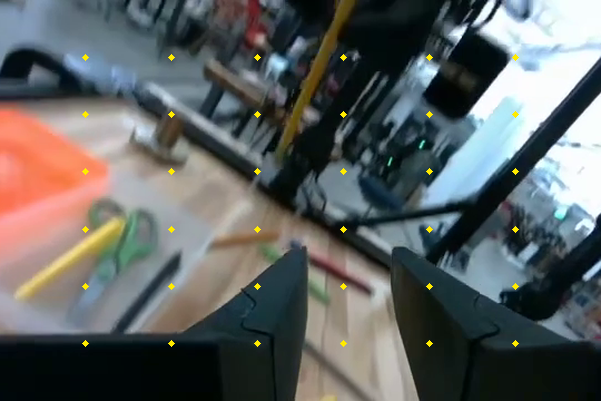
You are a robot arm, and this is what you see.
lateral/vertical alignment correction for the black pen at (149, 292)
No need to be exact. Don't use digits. seventeen centimetres left / fourteen centimetres down
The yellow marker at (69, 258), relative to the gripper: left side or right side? left
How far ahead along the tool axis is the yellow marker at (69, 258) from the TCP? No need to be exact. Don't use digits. eighteen centimetres
